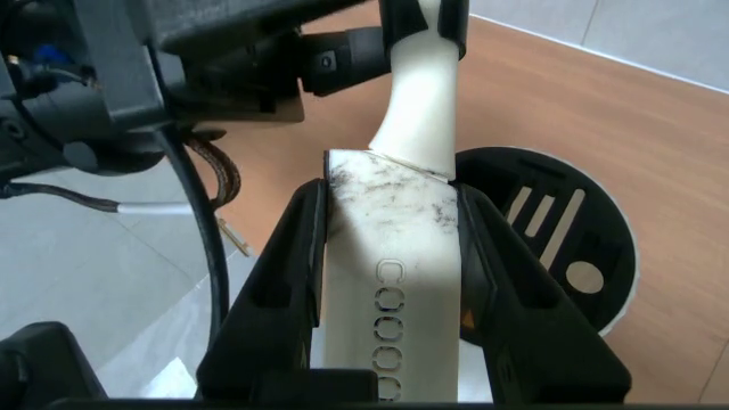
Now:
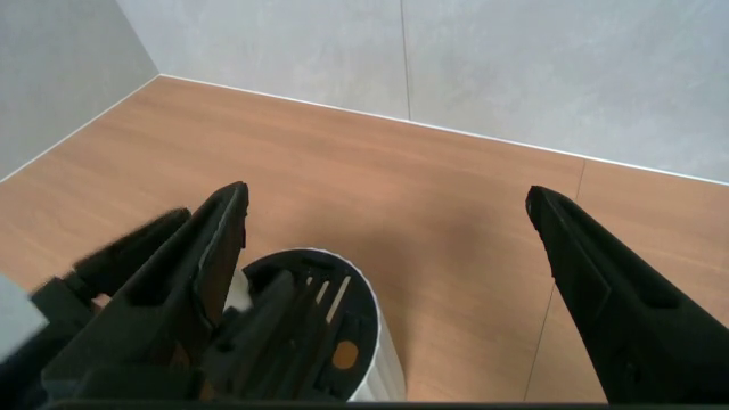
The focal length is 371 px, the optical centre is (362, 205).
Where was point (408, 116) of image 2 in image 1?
[586, 36]
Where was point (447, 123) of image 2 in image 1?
[638, 50]
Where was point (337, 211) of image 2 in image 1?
[480, 132]
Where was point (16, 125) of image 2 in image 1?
out of view
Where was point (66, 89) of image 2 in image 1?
out of view
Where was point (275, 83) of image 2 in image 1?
out of view
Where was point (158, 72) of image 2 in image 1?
out of view
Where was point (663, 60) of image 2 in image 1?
out of view
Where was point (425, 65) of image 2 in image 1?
out of view
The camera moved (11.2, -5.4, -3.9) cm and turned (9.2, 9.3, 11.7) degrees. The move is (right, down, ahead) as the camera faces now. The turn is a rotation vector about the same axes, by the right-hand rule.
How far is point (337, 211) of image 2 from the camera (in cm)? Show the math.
In image 1: (480, 132)
Lens distortion: small
Without the rotation = (480, 132) rotated by (-9.2, -9.3, -11.7) degrees = (405, 179)
Shift in x = 405 - 337 = 68 px
Pixels from centre = 405 - 362 = 43 px
Depth = (focal length · move right - pixels from centre · move ahead) / shift = (371 · 11.2 - 43 · (-3.9)) / 68 = (4155.2 - (-167.7)) / 68 = 4322.9 / 68 = 63.6 cm
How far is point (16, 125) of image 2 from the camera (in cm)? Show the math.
In image 1: out of view, so can't triangulate
Depth by eye ≈ 81.5 cm
